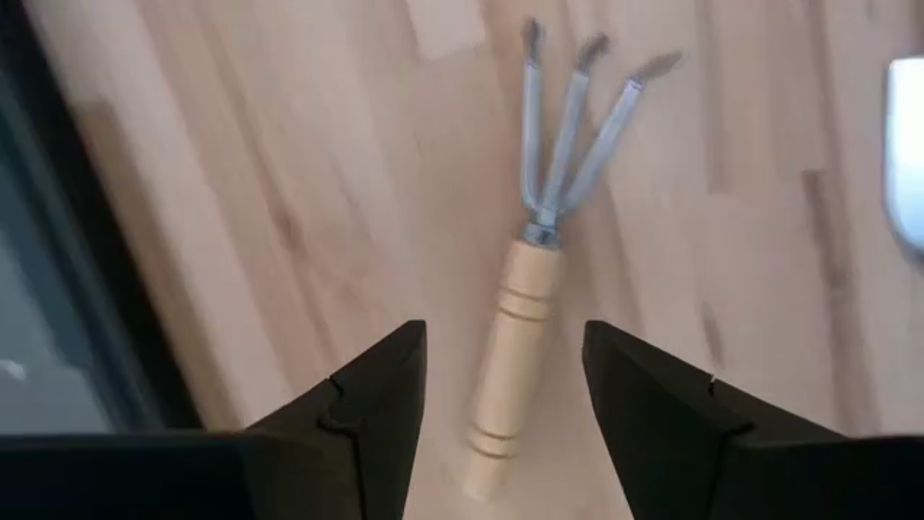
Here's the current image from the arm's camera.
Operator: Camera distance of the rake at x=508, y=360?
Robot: 16.1 cm
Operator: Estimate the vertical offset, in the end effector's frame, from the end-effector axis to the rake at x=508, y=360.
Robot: down by 3.1 cm
